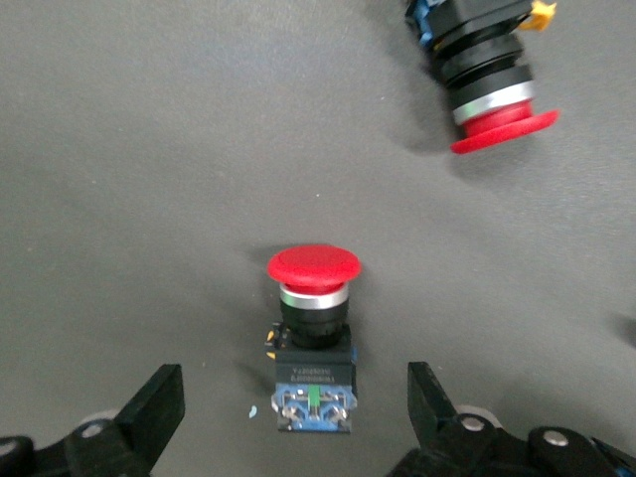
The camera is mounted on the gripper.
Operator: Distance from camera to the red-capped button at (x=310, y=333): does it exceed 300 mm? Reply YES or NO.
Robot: NO
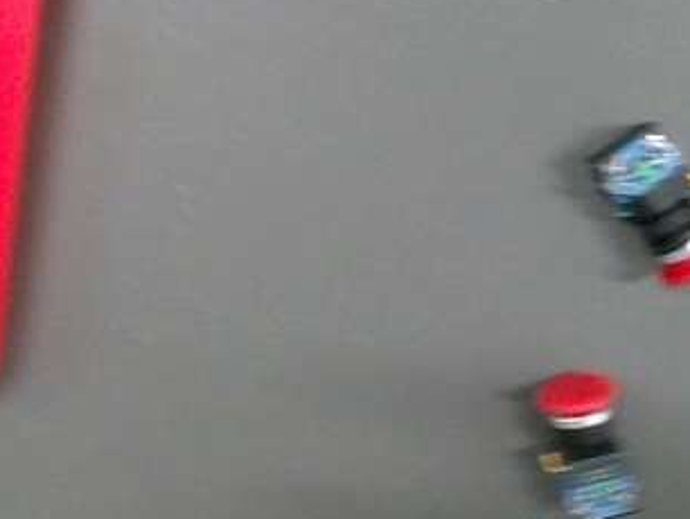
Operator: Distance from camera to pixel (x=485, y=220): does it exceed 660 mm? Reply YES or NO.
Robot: NO
